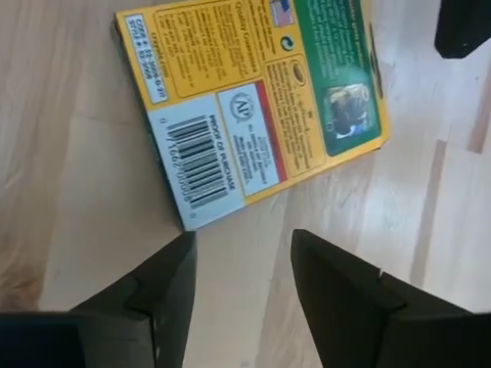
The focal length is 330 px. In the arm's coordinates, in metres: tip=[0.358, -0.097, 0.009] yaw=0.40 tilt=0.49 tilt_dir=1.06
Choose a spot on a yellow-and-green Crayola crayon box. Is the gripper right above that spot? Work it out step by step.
Yellow-and-green Crayola crayon box: pixel (258, 78)
Going straight down, the gripper lands at: (224, 234)
Error right in the picture ≈ 0.008 m
Error up in the picture ≈ 0.057 m
Picture right, in the arm's axes = (cos(yaw), sin(yaw)) = (cos(0.40), sin(0.40)) = (0.921, 0.389)
Picture up, in the arm's axes = (-sin(yaw), cos(yaw)) = (-0.389, 0.921)
Move = error right * picture right + error up * picture up = 0.008 * (0.921, 0.389) + 0.057 * (-0.389, 0.921) = (-0.015, 0.056) m
Goal = tip + move = (0.358, -0.097) + (-0.015, 0.056) = (0.343, -0.041) m
Distance to move = sqrt((-0.015)^2 + 0.056^2) = 0.058 m
Lined up (within 0.02 m)? 0.058 >= 0.02, so no
